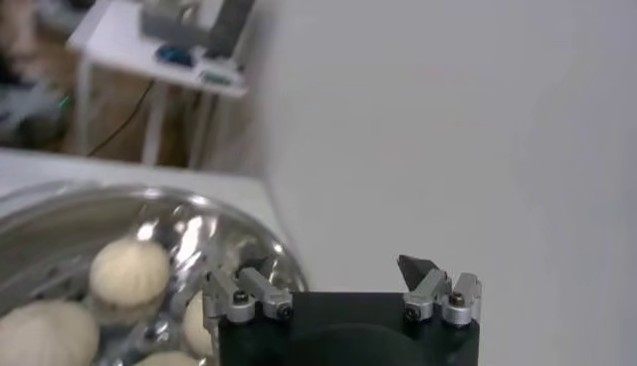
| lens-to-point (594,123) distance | 28.6 cm. |
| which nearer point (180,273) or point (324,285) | Point (180,273). |
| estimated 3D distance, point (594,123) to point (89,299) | 51.4 cm. |
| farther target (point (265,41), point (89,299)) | Point (265,41). |
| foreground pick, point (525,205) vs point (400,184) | Point (525,205). |
